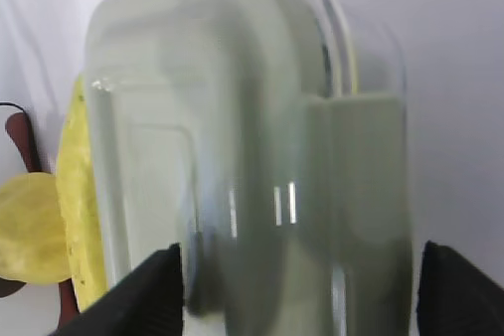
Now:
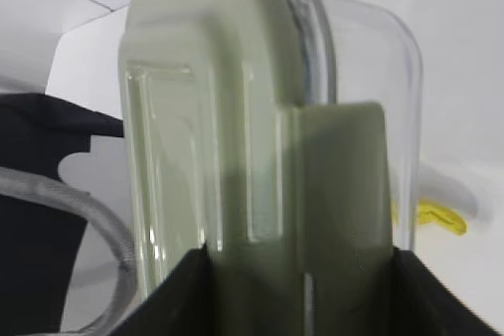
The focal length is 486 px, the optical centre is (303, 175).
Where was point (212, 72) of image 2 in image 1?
moved
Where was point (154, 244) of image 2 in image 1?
moved
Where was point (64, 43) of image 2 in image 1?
out of view
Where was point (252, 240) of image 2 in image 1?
moved
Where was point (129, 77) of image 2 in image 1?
moved
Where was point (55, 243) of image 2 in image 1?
out of view
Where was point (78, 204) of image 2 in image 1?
out of view
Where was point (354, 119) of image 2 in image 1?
moved
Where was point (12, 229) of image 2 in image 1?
out of view
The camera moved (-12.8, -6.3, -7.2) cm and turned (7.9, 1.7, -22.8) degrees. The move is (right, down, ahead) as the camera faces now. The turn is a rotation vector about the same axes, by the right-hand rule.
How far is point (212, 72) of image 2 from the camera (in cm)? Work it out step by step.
Match in image 1: it moved, so can't triangulate
Estimated depth ≈ 10.1 cm
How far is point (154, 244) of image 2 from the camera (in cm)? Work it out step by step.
Match in image 1: it moved, so can't triangulate
Estimated depth ≈ 15.1 cm
